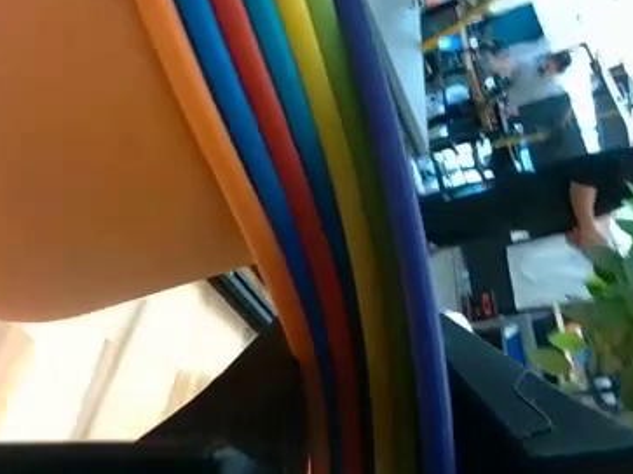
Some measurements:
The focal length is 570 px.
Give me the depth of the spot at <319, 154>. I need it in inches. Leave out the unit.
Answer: 2.7
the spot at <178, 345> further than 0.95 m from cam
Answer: nope
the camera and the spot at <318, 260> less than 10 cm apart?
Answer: yep
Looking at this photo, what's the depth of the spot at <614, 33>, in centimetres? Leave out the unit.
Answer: 375.9
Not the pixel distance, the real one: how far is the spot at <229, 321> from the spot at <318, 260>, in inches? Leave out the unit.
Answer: 17.4
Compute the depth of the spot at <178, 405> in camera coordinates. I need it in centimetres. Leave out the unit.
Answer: 41.3
